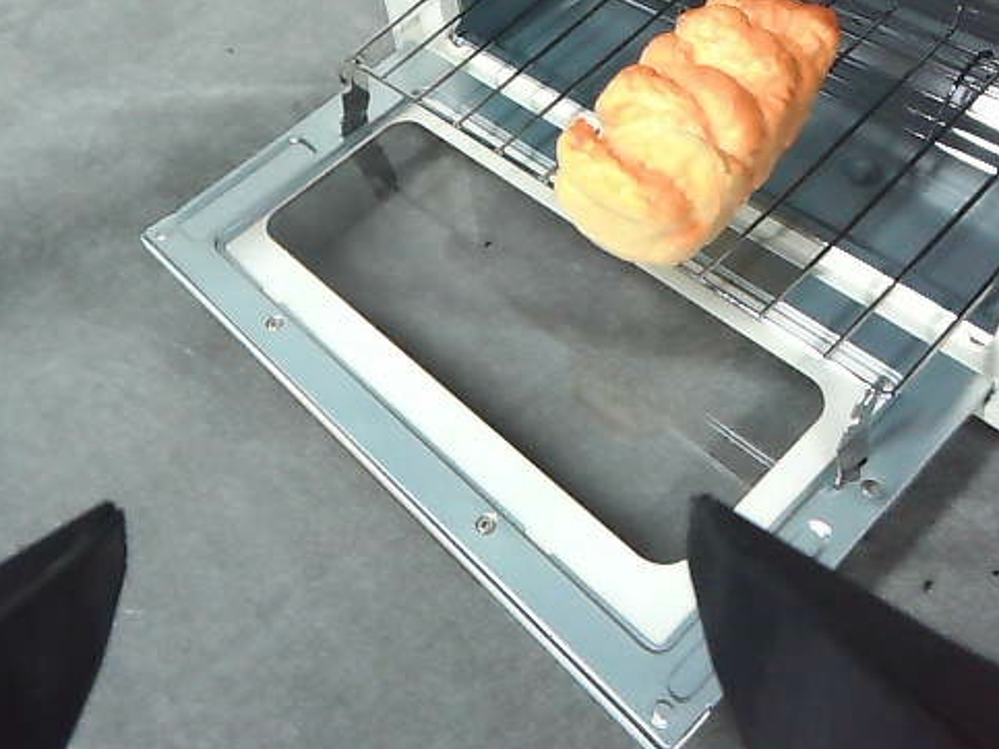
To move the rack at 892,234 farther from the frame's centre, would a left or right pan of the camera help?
Left
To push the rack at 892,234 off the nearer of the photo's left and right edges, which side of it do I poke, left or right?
Left
